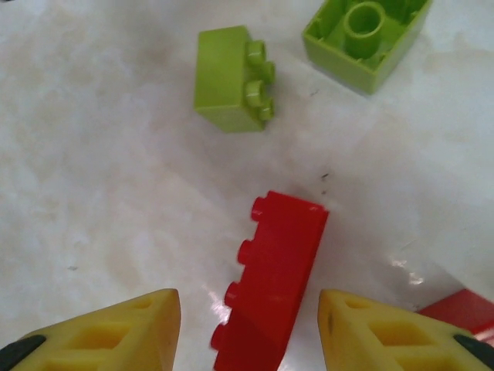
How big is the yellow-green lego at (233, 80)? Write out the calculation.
Physical size ≈ 4.1 cm
Endpoints: (233, 131), (235, 26)
Apparent size = √((235 - 233)² + (131 - 26)²) = 105 px
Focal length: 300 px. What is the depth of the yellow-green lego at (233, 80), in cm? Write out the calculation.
Distance from the camera = focal length · physical size / apparent size = 300 · 4.1 / 105 = 11.7 cm
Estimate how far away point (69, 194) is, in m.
0.168
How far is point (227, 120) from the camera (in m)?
0.124
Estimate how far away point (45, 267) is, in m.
0.168
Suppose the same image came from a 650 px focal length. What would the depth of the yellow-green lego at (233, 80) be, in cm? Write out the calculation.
Distance from the camera = focal length · physical size / apparent size = 650 · 4.1 / 105 = 25.4 cm
